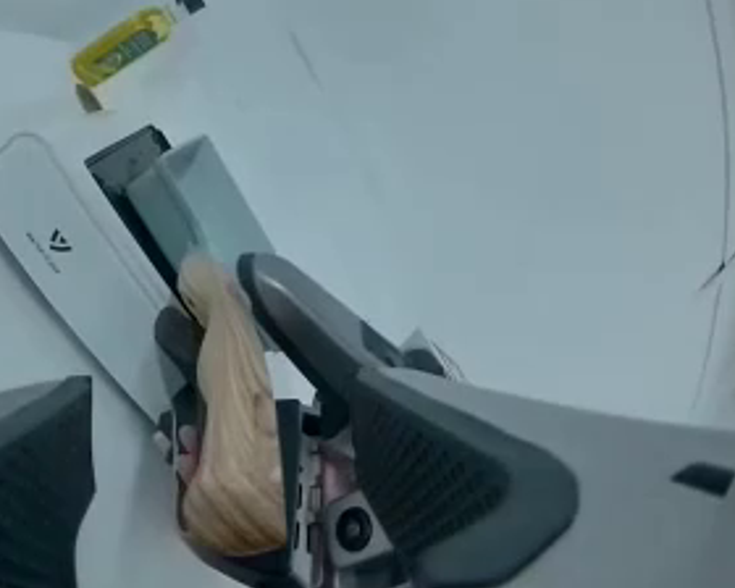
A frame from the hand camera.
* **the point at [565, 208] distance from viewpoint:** 93.0 cm
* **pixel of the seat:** no seat in view
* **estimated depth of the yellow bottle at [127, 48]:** 38.5 cm
